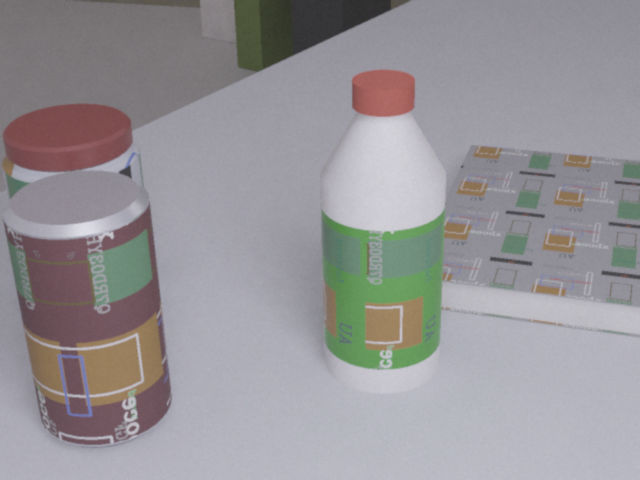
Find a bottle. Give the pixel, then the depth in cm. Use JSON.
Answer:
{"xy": [382, 242], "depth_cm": 49.0}

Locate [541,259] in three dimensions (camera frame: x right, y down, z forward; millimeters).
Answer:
(132, 12, 612)

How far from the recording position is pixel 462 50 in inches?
40.94

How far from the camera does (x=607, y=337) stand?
0.573m

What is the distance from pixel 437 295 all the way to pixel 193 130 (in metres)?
0.399

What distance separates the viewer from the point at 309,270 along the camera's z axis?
0.648 meters

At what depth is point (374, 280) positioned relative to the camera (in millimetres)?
500

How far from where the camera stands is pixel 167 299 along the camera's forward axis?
0.621m

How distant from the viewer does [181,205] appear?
2.415ft

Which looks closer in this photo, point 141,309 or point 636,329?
point 141,309

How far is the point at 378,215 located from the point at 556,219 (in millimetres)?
214

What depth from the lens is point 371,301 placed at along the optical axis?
50.6cm

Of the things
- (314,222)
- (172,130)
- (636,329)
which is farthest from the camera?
(172,130)

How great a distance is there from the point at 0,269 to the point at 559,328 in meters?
0.352

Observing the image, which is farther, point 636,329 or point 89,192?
point 636,329

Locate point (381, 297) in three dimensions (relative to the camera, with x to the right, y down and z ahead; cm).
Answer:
(3.0, 2.8, 50.4)

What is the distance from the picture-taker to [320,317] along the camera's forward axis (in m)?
0.599

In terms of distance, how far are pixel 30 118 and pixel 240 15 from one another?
8.314ft
